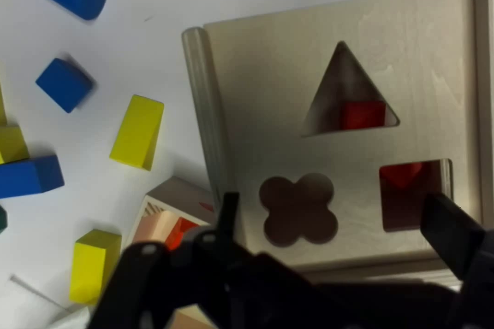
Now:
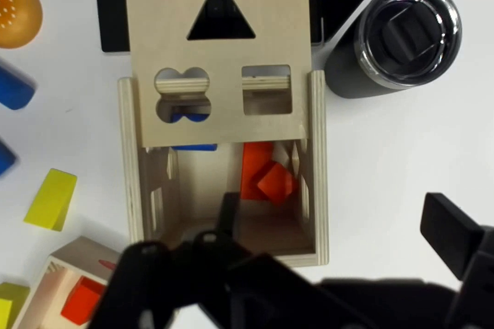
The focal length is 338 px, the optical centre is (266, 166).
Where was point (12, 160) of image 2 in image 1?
[89, 85]
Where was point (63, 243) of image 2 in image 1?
[154, 185]
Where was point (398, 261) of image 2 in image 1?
out of view
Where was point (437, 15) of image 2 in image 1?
out of view
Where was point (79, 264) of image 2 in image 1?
[178, 205]
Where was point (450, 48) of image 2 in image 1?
out of view
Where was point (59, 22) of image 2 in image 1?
out of view
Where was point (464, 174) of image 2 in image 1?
out of view
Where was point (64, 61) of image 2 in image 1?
out of view
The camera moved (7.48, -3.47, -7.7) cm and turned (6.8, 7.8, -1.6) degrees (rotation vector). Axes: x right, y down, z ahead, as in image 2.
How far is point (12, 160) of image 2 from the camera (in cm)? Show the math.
Match in image 1: (89, 85)
Lens distortion: small
Corrected for the turn = (89, 85) rotated by (-6.8, -7.8, 1.6) degrees = (33, 116)
Shift in y = 116 − 160 = -44 px
Pixels from centre = 116 − 166 = -50 px
Depth = (focal length × move down − pixels from centre × move ahead) ÷ shift = (338 × (-3.47) − (-50) × (-7.7)) ÷ (-44) = (-1172.86 − 385) ÷ (-44) = -1557.86 ÷ (-44) = 35.4 cm
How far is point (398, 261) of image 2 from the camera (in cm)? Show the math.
Match in image 1: out of view, so can't triangulate
Depth ≈ 40.3 cm
